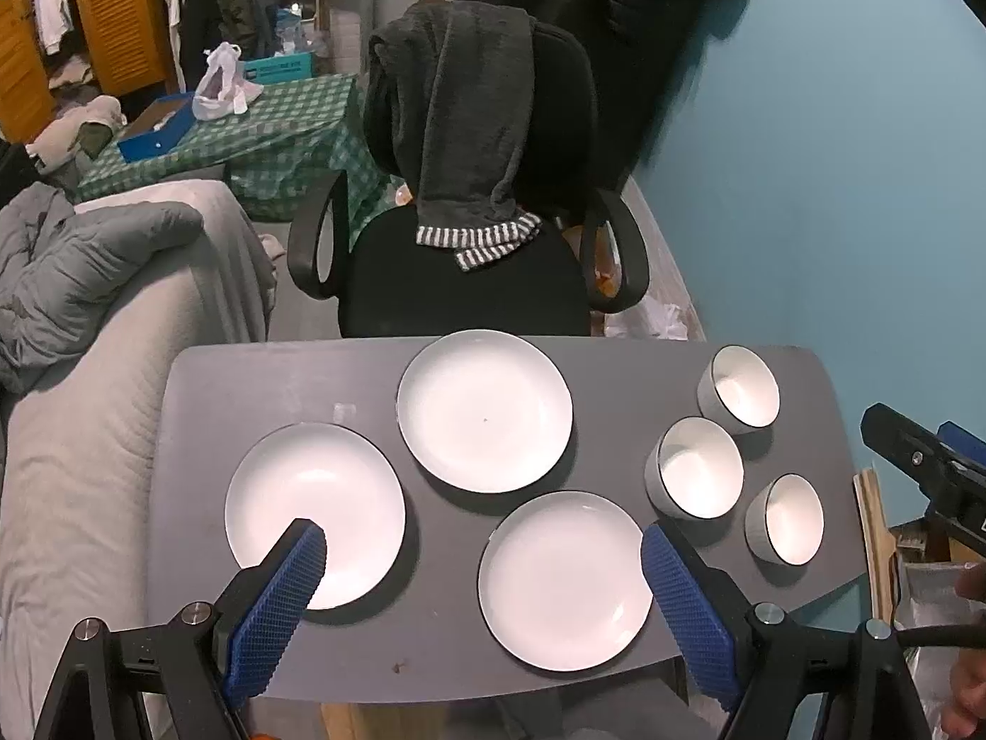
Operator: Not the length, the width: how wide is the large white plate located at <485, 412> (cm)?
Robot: 16.4 centimeters
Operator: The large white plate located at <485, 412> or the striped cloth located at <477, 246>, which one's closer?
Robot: the large white plate
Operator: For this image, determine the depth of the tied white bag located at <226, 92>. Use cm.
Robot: 103.0 centimeters
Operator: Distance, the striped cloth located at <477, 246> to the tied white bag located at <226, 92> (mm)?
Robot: 1210 millimeters
